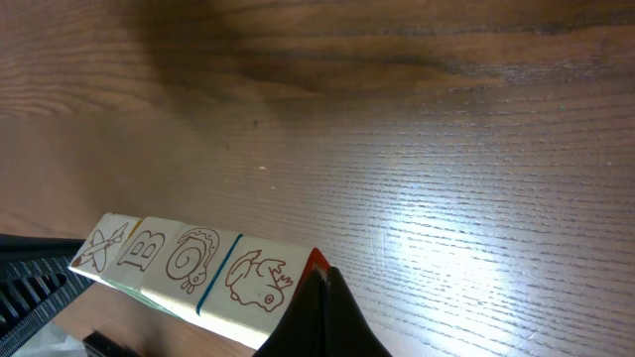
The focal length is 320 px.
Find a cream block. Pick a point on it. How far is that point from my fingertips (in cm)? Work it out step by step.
Where the fingertips would meet: at (314, 295), depth ≈ 9.5 cm
Cream block: at (113, 229), depth ≈ 14.7 cm
Forward = object depth - fingertip depth = 14.7 - 9.5 = 5.2 cm
Right of the fingertips ≈ -9.2 cm
Down from the fingertips ≈ -1.1 cm
Total distance = sqrt(forward^2 + right^2 + down^2) = sqrt(5.2^2 + (-9.2)^2 + (-1.1)^2) = 10.6 cm
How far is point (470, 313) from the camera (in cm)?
19.7
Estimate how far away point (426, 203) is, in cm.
19.2
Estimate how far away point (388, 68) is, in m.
0.18
